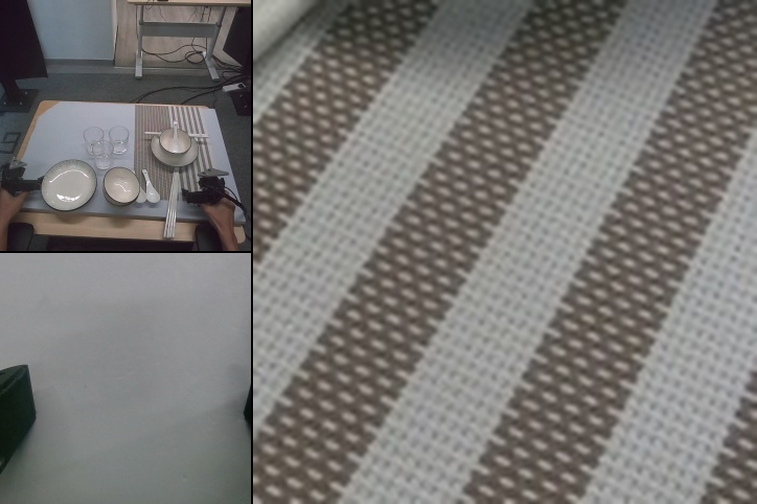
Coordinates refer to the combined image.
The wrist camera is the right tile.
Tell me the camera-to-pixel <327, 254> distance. 111 mm.
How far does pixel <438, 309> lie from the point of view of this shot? 109 mm.
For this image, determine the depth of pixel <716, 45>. 137 mm.
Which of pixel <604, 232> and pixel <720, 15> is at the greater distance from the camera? Pixel <720, 15>.
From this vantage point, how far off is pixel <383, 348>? 105 mm.
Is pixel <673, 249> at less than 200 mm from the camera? Yep.
